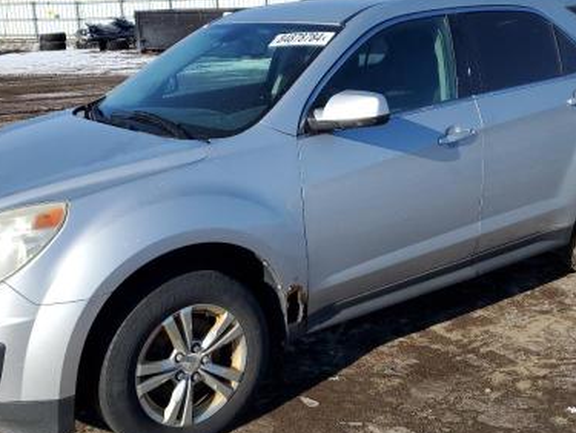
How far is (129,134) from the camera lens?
3.67m

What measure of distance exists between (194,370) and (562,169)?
2553mm

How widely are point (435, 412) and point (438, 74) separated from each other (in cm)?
169

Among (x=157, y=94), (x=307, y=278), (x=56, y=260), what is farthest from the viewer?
(x=157, y=94)

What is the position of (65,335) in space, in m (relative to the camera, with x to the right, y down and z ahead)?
(-0.80, 0.43, 2.95)

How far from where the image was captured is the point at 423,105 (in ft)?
13.3

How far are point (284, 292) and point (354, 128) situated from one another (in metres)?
0.81

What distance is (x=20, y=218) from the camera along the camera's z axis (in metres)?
3.01

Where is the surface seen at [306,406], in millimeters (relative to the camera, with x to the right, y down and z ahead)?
(84, 865, 3757)

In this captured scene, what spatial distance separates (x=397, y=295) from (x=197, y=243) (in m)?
1.28

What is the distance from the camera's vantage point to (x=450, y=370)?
13.4 feet

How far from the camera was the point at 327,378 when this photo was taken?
404cm

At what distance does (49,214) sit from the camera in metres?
3.01

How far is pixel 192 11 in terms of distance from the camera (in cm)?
2747

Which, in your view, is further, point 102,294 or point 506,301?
point 506,301

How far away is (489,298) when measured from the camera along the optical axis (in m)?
5.05

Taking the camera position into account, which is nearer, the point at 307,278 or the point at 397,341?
the point at 307,278

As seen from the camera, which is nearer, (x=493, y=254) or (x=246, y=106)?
(x=246, y=106)

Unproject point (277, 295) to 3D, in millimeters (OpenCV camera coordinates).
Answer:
(-46, 340, 3542)

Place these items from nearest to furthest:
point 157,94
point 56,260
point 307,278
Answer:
point 56,260, point 307,278, point 157,94

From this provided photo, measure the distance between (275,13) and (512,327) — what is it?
219 cm

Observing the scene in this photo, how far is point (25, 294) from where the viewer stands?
291 centimetres

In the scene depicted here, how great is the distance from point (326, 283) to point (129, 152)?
1.04 meters
